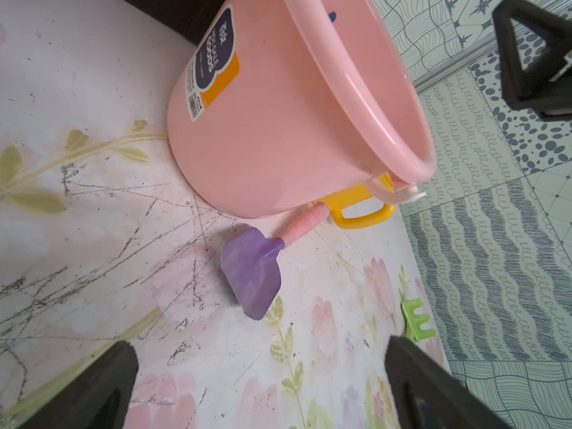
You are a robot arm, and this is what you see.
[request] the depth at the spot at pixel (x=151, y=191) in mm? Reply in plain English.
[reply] The depth is 225 millimeters.
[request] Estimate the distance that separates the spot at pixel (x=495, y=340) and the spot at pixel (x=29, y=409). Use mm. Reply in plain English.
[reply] It's about 827 millimeters.
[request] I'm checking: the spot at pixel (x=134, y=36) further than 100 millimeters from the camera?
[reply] Yep
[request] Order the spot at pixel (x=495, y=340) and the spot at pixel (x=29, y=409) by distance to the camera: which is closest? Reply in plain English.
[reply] That would be the spot at pixel (x=29, y=409).
